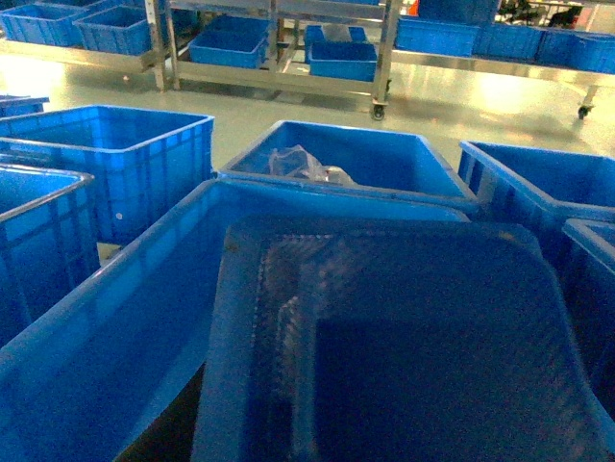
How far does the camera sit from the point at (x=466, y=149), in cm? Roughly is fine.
~87 cm
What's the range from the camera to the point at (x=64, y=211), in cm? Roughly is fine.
~43 cm
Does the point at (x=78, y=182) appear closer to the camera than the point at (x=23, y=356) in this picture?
No
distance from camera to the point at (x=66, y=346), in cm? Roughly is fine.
~24 cm
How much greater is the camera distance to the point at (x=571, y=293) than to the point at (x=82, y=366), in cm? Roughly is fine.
~20 cm
